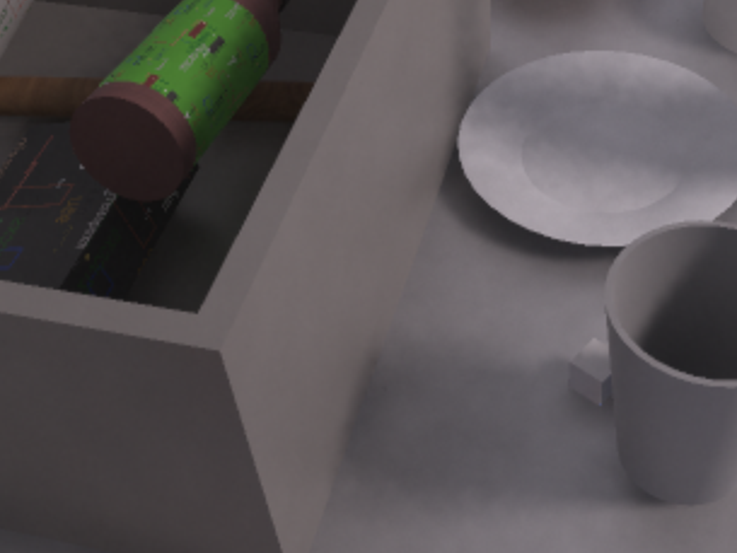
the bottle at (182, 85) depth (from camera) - 54 centimeters.
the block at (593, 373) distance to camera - 53 centimeters.
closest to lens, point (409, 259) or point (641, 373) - Point (641, 373).
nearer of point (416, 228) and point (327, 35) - Point (416, 228).
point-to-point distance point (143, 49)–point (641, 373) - 30 centimeters.
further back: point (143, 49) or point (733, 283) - Point (143, 49).
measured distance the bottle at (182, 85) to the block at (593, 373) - 24 centimeters.
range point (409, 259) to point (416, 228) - 2 centimeters.
